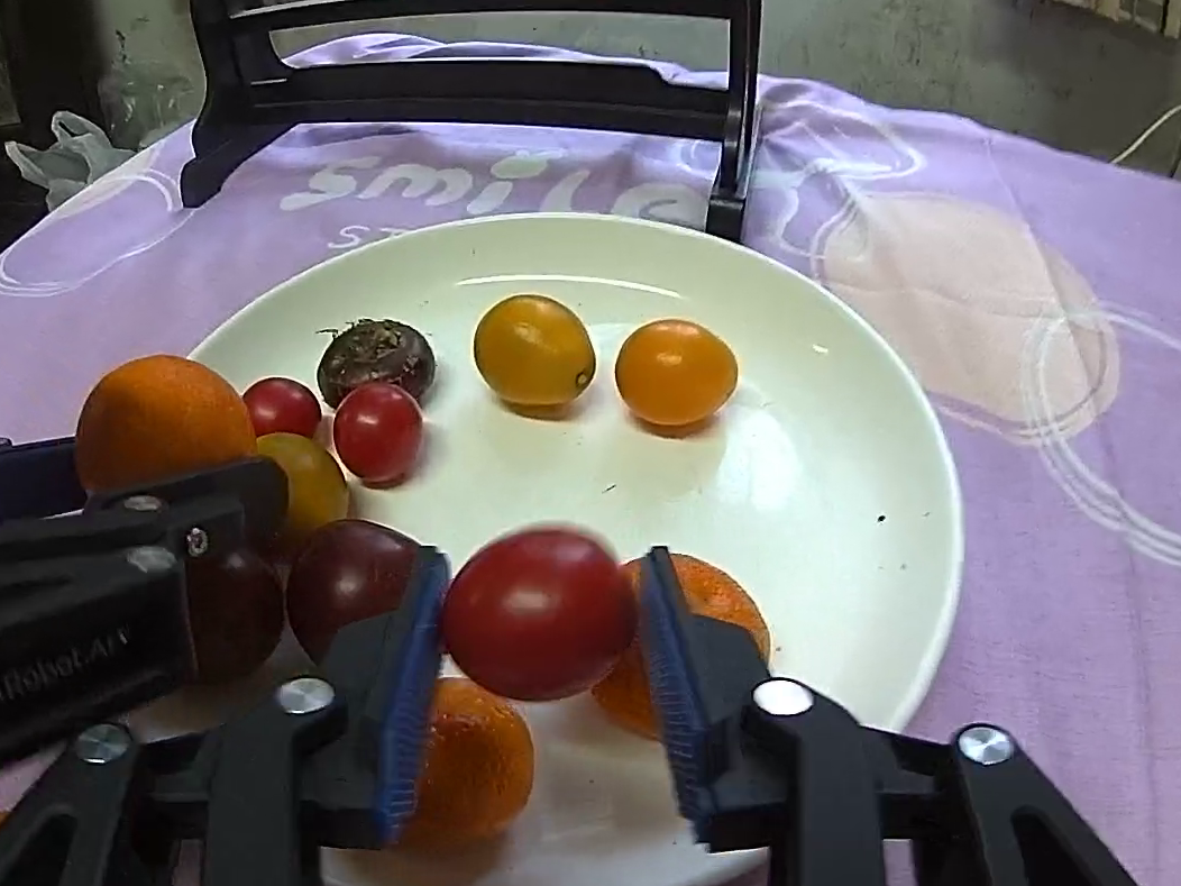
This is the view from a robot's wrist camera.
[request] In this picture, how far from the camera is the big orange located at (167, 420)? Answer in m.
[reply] 0.137
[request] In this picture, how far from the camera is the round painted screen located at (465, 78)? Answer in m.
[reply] 0.379
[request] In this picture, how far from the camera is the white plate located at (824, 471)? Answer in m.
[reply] 0.205
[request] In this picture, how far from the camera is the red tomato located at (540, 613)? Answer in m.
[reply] 0.098
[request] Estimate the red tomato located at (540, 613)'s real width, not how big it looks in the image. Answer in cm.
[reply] 3.0
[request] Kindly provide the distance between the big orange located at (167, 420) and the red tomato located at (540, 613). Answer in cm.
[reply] 9.5
